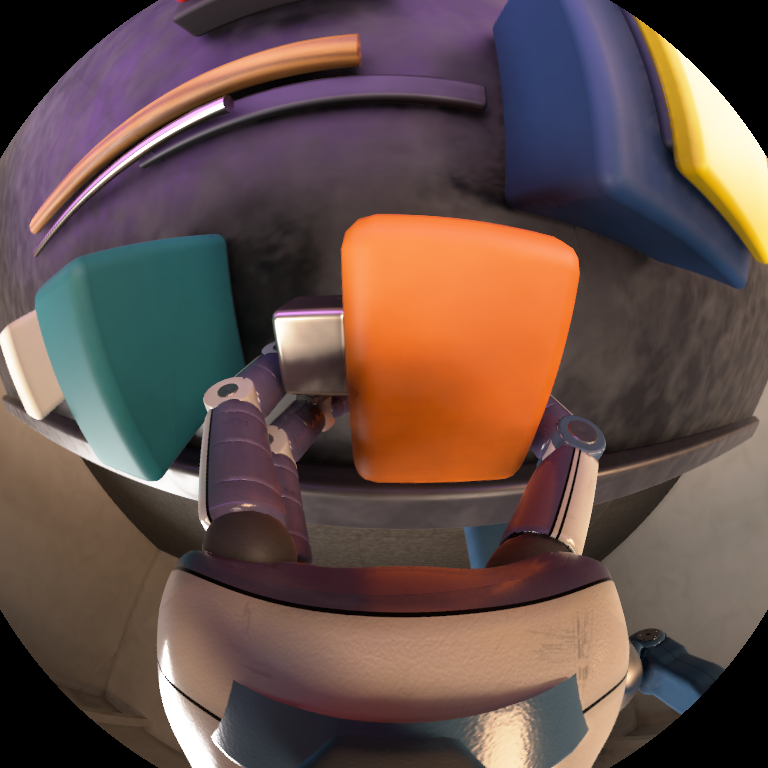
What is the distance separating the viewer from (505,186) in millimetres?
108

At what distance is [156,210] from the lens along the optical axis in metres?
0.113

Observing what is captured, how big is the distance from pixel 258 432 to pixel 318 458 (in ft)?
0.534

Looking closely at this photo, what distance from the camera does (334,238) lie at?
5.24 inches

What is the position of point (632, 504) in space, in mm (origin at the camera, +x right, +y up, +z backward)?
(2791, -1353, -1867)

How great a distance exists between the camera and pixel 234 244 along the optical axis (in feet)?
0.433

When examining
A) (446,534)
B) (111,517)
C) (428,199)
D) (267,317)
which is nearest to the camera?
(428,199)

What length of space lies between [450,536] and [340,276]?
2.199 m

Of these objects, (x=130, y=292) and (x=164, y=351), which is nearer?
(x=130, y=292)

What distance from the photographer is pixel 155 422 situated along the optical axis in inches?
3.31

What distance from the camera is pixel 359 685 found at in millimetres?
15

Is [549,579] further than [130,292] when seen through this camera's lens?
No

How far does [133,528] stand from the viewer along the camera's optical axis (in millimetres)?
2620

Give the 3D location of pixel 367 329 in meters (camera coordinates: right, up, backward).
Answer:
(-0.004, 0.012, -0.057)

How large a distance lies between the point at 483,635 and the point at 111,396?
4.73 inches

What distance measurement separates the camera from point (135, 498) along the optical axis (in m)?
2.064

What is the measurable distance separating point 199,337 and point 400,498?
0.561 feet

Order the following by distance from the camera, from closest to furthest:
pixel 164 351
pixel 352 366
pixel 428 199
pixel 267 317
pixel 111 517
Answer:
pixel 352 366 < pixel 164 351 < pixel 428 199 < pixel 267 317 < pixel 111 517

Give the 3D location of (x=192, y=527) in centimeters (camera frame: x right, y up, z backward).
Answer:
(-212.7, -159.4, -214.7)

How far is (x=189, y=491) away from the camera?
0.207 m

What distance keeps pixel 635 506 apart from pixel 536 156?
373.4 centimetres

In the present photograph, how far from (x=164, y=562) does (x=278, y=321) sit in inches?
228.46

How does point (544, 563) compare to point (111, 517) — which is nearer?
point (544, 563)
